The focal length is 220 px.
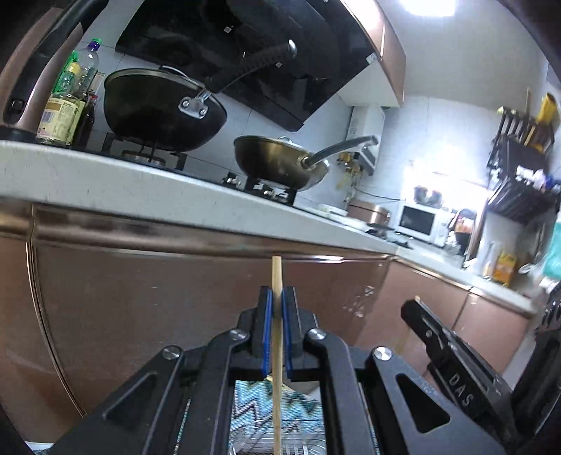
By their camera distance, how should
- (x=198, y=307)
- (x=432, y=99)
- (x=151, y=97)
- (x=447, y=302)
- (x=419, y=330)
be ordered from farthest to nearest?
(x=432, y=99)
(x=447, y=302)
(x=151, y=97)
(x=198, y=307)
(x=419, y=330)

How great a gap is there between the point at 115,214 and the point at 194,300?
0.140 m

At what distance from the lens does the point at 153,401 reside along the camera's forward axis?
0.043m

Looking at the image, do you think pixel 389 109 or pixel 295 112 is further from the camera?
pixel 389 109

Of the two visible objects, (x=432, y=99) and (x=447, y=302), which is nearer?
(x=447, y=302)

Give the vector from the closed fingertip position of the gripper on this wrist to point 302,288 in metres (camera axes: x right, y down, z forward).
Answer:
(0.048, 0.067, 0.275)

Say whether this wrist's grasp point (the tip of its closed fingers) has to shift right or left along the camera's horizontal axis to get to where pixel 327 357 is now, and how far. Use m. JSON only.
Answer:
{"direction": "right", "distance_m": 0.019}

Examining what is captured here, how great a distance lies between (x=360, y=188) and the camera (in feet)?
5.222

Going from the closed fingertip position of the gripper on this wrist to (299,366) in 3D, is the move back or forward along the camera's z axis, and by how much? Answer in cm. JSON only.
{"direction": "back", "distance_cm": 6.0}

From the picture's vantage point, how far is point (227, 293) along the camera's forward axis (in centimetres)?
27.5

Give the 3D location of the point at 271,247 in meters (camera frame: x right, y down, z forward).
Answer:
(-0.009, 0.016, 0.306)

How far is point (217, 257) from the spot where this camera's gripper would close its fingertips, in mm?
137

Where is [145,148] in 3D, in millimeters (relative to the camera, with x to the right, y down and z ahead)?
(-307, -203, 406)

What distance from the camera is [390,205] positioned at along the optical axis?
4.738ft

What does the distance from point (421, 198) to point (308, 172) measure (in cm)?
117.2

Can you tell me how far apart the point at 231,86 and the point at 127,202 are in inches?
29.00

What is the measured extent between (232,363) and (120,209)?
15.9 cm

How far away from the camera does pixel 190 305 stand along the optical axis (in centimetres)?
23.9

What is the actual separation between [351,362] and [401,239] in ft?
5.097

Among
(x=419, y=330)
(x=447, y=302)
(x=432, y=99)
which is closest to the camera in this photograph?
(x=419, y=330)

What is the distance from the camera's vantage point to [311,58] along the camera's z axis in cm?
60.5

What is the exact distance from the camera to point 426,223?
1.233 meters

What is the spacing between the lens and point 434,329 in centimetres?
10.9

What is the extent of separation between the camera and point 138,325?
0.193 m

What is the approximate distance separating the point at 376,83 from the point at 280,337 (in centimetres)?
128.6

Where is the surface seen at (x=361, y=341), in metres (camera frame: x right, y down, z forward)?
(0.446, 0.560, 0.981)

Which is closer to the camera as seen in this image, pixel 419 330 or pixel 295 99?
pixel 419 330
